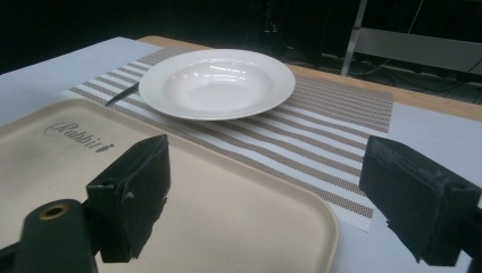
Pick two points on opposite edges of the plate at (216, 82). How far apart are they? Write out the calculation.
Physical span ≈ 20.8 cm
Edges: (139, 84), (294, 84)
Apparent span = 294 − 139 = 155 px
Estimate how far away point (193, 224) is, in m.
0.205
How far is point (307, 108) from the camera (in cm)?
34.6
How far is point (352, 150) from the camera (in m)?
0.278
